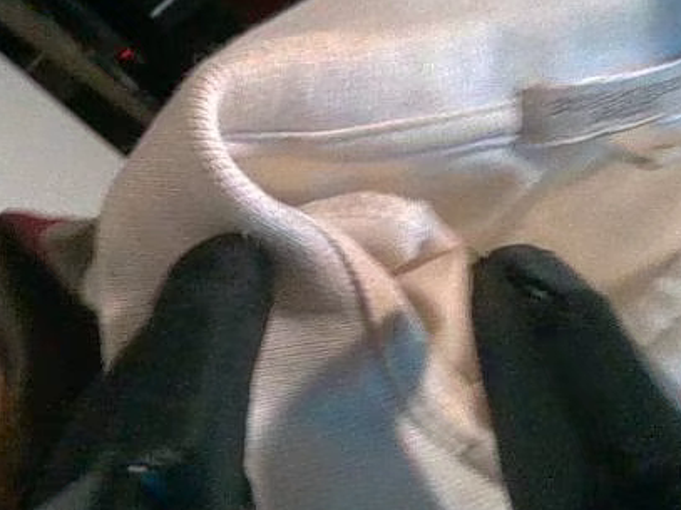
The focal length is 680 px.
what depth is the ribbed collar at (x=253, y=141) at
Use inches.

4.0

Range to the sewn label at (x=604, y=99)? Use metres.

0.130

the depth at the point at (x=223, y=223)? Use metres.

0.098

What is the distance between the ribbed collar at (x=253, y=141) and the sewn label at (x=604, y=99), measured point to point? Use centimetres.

7.0

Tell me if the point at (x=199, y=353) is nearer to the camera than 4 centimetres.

nope

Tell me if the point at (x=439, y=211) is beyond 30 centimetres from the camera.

nope

